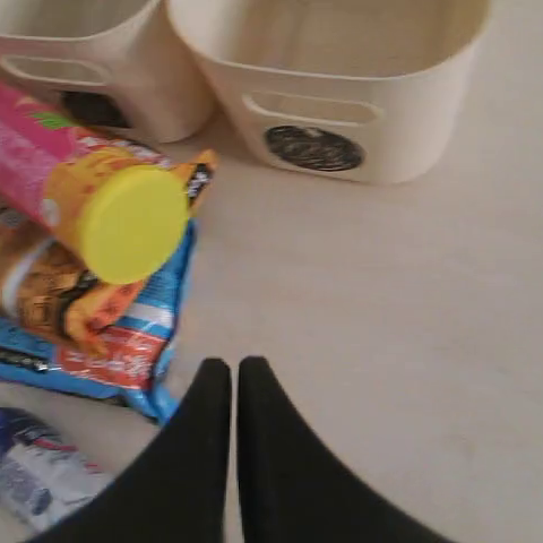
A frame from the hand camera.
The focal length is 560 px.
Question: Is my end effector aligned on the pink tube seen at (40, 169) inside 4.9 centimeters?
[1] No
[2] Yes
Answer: [1] No

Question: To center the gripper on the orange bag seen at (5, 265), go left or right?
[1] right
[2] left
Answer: [2] left

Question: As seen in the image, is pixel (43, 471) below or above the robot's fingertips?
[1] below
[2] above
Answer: [1] below

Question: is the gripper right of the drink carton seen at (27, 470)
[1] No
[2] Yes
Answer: [2] Yes

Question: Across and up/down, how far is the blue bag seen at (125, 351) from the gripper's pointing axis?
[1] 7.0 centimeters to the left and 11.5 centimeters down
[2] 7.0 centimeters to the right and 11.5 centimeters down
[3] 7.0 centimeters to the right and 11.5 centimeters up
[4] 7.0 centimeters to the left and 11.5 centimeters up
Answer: [1] 7.0 centimeters to the left and 11.5 centimeters down

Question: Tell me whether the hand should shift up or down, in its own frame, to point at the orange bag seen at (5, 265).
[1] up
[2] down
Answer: [2] down

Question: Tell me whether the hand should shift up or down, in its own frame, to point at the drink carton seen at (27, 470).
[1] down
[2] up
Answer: [1] down

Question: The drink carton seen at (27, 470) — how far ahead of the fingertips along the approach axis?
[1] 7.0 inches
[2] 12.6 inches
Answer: [1] 7.0 inches

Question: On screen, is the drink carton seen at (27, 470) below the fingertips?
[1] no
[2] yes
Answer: [2] yes

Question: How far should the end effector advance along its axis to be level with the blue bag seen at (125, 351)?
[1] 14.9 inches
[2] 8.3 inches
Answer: [2] 8.3 inches

